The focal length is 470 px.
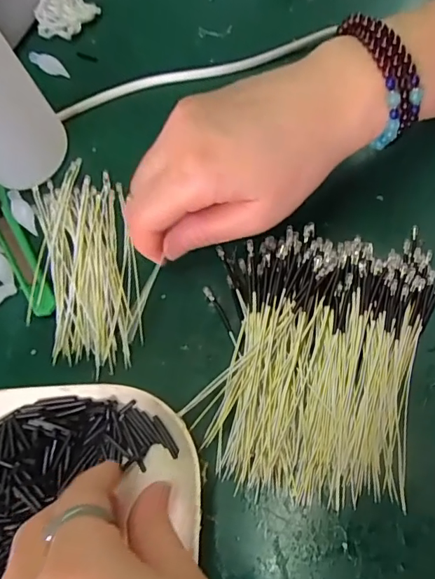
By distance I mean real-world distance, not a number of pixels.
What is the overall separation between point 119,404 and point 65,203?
0.441 feet

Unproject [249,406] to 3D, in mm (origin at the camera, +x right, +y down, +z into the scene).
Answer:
(18, 57, 214)

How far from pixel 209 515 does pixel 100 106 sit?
26.8cm

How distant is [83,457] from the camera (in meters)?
0.23

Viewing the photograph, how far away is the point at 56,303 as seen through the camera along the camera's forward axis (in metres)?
0.28

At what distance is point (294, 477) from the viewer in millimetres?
201

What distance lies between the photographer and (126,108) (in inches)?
13.66

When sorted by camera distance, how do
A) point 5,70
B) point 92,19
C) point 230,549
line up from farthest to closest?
1. point 92,19
2. point 5,70
3. point 230,549

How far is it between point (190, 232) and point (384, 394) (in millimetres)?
123

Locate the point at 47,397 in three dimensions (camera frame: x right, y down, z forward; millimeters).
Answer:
(-76, 55, 234)

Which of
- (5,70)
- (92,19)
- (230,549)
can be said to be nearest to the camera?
(230,549)

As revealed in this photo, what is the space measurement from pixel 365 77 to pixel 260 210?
7.6 centimetres

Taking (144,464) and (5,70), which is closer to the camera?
(144,464)

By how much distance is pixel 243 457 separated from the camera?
0.21 meters

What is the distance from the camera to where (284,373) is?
0.21 m

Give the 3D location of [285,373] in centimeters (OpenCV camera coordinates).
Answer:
(3.5, 4.2, 21.4)

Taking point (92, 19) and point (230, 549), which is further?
point (92, 19)

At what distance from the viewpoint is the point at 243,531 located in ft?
0.65

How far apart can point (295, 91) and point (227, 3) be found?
195mm

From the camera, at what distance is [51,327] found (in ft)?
0.89

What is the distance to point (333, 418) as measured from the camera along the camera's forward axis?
7.84 inches

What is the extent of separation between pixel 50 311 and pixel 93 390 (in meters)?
0.07
